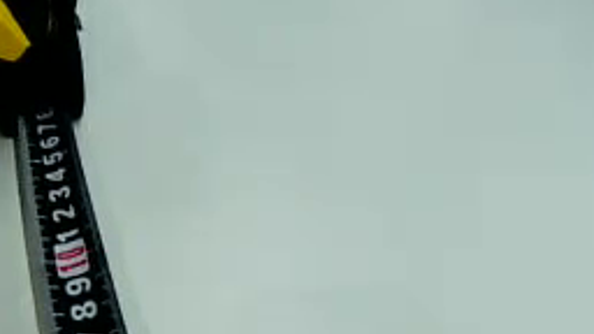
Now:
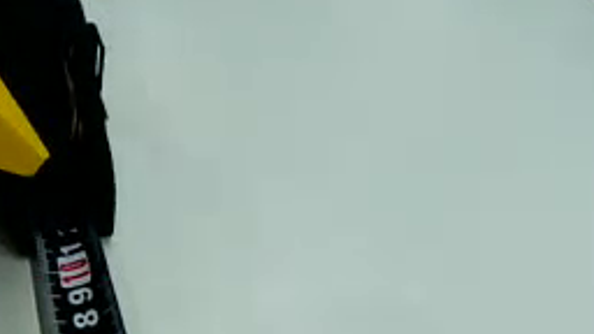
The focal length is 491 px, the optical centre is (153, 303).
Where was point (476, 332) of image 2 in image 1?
[407, 209]
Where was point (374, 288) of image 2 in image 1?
[310, 167]
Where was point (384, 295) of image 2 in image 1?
[318, 172]
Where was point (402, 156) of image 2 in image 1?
[349, 71]
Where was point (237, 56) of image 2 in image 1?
out of view
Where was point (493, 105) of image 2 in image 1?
[447, 40]
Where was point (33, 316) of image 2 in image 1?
[12, 185]
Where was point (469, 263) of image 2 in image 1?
[404, 155]
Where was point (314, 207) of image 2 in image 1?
[261, 105]
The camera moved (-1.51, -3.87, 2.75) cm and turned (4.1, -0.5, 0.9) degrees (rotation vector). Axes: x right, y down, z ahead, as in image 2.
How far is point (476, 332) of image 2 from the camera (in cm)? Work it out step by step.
In image 1: (407, 209)
Lens distortion: too large to triangulate
Depth ≈ 15.5 cm
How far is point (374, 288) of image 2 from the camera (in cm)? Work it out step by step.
In image 1: (310, 167)
Lens distortion: too large to triangulate
Depth ≈ 16.7 cm
